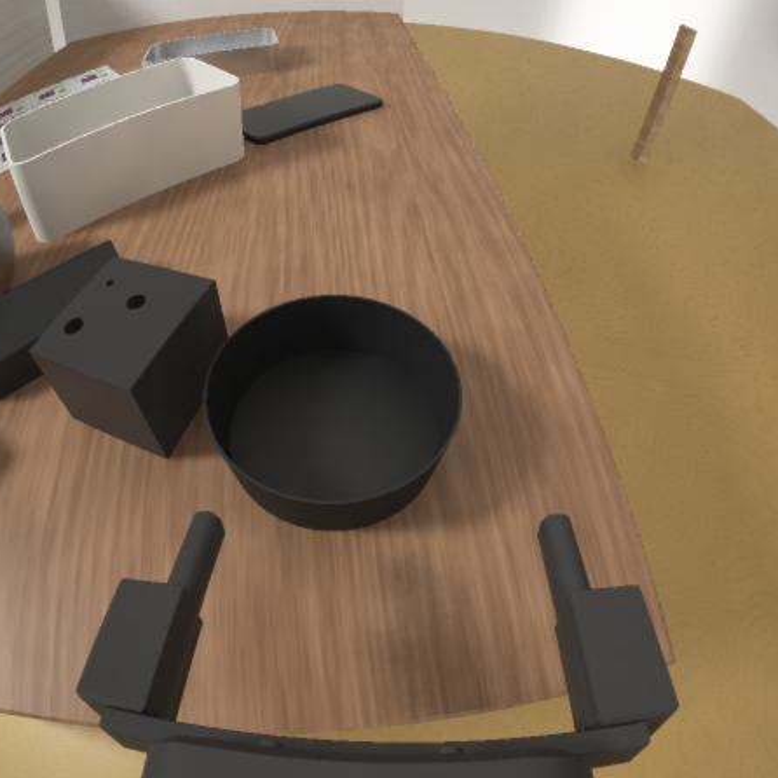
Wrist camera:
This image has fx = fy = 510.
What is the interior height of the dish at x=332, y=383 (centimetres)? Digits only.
3.4
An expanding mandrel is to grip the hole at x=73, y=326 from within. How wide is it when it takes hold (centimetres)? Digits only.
1.0
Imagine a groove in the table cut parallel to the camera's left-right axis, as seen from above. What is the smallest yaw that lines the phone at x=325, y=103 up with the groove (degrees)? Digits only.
46
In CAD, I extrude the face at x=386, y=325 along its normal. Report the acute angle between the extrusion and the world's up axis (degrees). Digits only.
84
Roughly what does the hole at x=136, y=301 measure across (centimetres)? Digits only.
1.0
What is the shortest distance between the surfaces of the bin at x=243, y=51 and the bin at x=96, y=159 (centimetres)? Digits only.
13.2
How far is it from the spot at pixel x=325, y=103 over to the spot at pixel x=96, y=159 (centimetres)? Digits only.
24.3
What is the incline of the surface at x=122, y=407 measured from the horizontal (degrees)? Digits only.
90
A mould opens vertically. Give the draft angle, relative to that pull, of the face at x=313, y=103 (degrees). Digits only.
90
